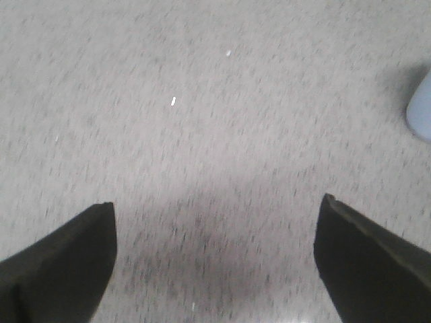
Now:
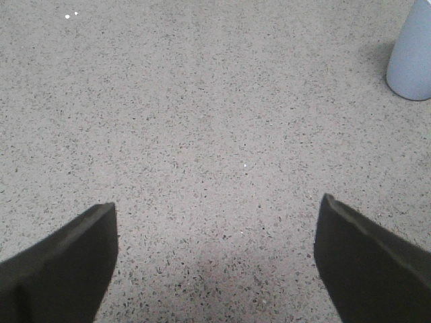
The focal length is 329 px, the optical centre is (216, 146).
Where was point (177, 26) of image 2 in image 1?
[169, 47]
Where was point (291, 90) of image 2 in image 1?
[300, 132]
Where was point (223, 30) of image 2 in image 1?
[222, 52]
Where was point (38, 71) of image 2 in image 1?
[11, 113]
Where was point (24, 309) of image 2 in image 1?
on the gripper
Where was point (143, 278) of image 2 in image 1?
out of view
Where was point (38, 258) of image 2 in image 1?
on the gripper
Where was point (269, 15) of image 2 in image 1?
[274, 29]
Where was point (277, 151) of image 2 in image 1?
[285, 213]
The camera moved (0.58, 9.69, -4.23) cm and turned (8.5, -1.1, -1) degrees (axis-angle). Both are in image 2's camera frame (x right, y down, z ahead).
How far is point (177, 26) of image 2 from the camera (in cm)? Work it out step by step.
In image 1: (169, 47)
Lens distortion: small
Without the rotation = (169, 47) rotated by (-8.5, 1.1, 1) degrees = (178, 98)
Shift in y = 98 - 26 = 72 px
Pixels from centre = 98 - 146 = -48 px
Depth = (focal length * move down - pixels from centre * move ahead) / shift = (329 * 9.69 - (-48) * (-4.23)) / 72 = (3188.01 - 203.04) / 72 = 2984.97 / 72 = 41.5 cm
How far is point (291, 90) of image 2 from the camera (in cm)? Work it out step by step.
In image 1: (300, 132)
Lens distortion: small
Without the rotation = (300, 132) rotated by (-8.5, 1.1, 1) degrees = (307, 183)
Shift in y = 183 - 90 = 93 px
Pixels from centre = 183 - 146 = 37 px
Depth = (focal length * move down - pixels from centre * move ahead) / shift = (329 * 9.69 - 37 * (-4.23)) / 93 = (3188.01 - (-156.51)) / 93 = 3344.52 / 93 = 36.0 cm
